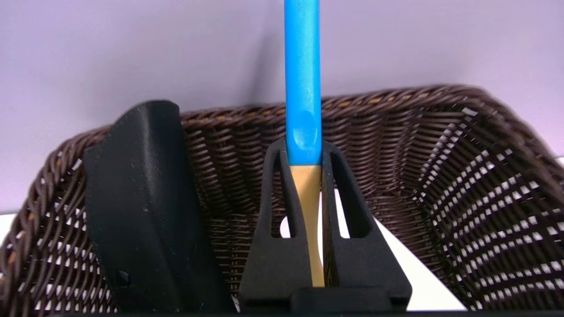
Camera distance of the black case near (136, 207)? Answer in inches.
6 in
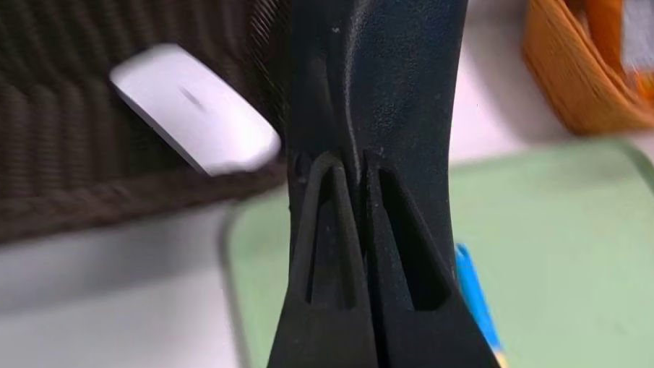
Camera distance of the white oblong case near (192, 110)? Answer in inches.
13 in
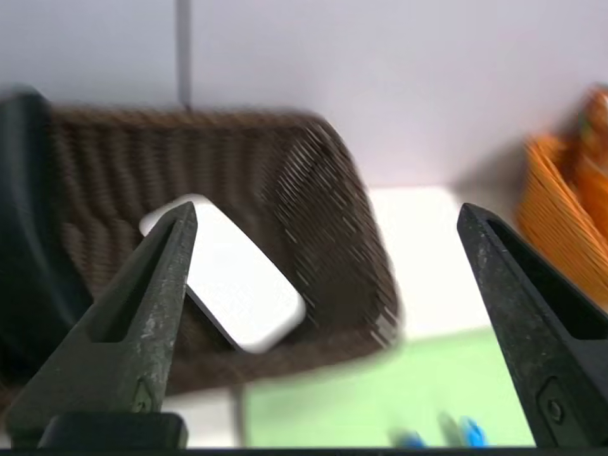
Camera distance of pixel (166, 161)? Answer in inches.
12 in
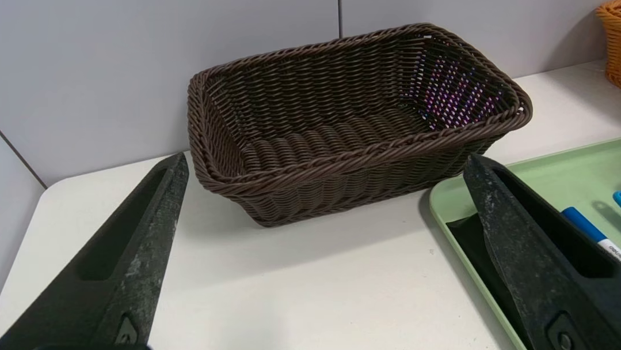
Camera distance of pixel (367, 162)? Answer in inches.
12 in
